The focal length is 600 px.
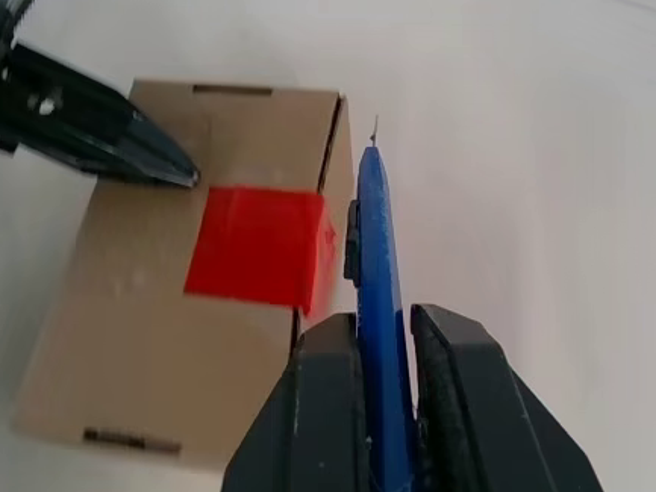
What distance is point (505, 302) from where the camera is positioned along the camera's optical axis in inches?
10.05

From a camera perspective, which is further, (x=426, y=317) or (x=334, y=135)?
(x=334, y=135)

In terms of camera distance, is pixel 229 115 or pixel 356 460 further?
pixel 229 115

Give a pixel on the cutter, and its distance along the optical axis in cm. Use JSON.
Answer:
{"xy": [381, 324], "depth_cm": 8.4}

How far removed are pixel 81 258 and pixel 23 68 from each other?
66 mm

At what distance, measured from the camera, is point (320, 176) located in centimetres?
22.1

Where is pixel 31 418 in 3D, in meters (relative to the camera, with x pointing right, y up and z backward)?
(-0.097, -0.056, -0.195)

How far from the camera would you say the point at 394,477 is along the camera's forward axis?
0.066 metres

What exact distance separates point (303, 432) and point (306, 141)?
17.5 cm

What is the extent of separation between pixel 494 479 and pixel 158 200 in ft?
0.619

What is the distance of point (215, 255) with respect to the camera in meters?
0.211

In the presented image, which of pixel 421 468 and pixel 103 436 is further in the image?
pixel 103 436

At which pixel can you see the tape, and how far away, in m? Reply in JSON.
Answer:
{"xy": [258, 244], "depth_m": 0.210}

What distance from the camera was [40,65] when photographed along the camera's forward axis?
7.81 inches

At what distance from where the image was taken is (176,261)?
213mm

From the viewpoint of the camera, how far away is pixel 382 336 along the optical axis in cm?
8.2

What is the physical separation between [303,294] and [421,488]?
0.135 m

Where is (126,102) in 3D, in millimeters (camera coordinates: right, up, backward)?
(-68, 49, -208)

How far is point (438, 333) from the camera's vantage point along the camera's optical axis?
79mm
